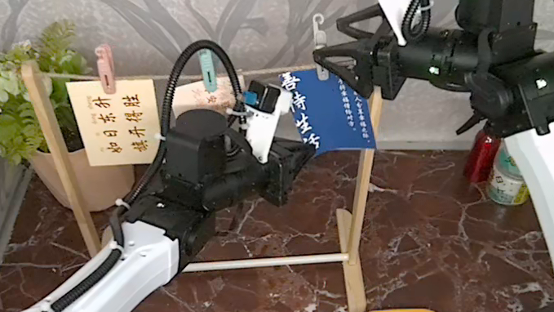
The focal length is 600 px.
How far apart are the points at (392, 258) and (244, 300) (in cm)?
27.2
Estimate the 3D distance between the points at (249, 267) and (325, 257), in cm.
13.7
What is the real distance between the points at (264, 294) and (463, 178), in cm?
47.3
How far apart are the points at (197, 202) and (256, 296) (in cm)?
39.1
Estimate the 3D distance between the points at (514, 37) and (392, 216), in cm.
58.9
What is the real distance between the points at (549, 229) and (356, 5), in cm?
60.6
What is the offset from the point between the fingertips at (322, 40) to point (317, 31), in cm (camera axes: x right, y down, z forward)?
-0.6, -0.9, -0.3
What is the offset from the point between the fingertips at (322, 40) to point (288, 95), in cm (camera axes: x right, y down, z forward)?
-4.0, 5.9, 2.6
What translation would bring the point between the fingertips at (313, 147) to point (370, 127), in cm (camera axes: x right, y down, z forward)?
7.1, -2.2, -3.6
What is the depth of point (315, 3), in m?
1.030
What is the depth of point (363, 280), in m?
1.017
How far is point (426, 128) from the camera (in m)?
1.246
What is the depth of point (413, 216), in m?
1.122
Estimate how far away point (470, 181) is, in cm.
118.7
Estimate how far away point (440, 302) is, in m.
1.007
